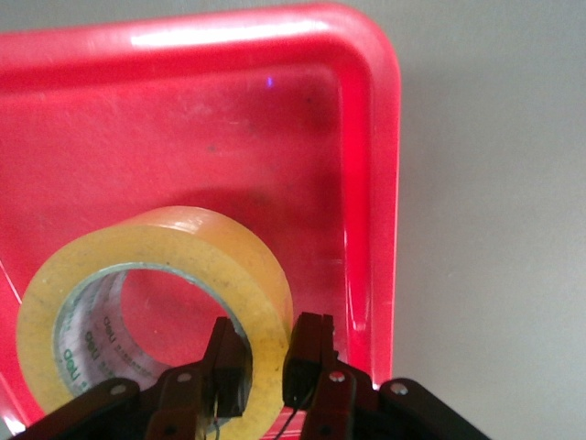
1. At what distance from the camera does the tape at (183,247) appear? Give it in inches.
5in.
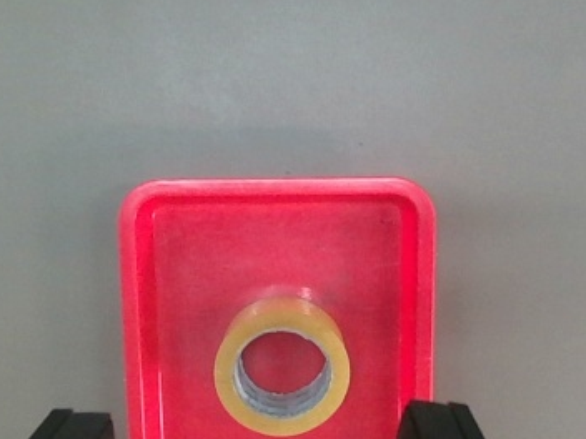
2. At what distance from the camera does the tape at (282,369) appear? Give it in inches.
23in.
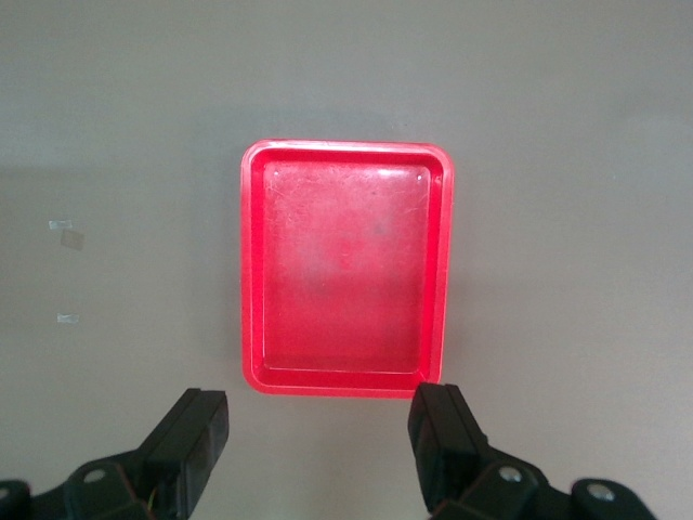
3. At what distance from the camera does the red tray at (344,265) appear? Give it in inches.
22in.
